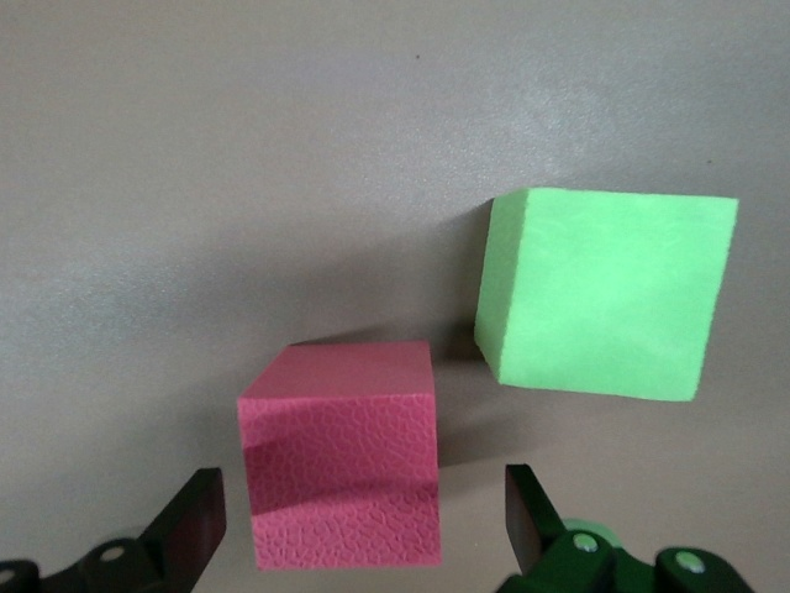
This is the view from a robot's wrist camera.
**In the wrist cam view, is the dark pink-red block at (x=342, y=460) up or down from where the gripper points, and by how much?**
15 millimetres up

**How far must I translate sideways so my jaws align with the dark pink-red block at (x=342, y=460)?**
6 millimetres to the left

**is the green block at (x=605, y=293) left of the jaws
(Y/N)**
N

**Tell me whether the hand should shift up or down, as the wrist camera sees it, to point at the green block at (x=605, y=293).**
up

